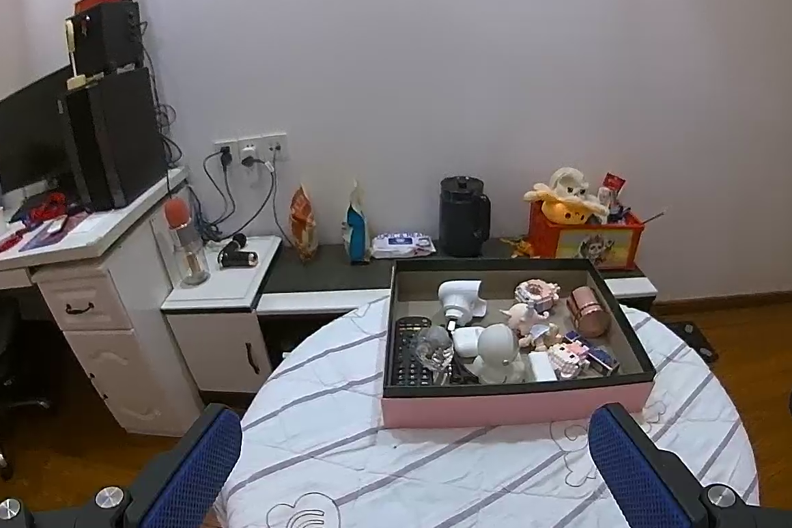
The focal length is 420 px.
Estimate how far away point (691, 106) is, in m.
1.157
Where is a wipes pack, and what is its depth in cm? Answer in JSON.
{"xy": [403, 244], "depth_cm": 131.4}
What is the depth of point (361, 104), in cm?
116.8
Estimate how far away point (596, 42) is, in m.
1.065
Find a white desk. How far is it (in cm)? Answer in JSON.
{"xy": [80, 246], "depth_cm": 76.5}
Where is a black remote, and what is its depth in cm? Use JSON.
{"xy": [406, 349], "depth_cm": 47.9}
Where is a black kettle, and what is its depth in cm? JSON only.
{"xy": [463, 216], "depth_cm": 121.0}
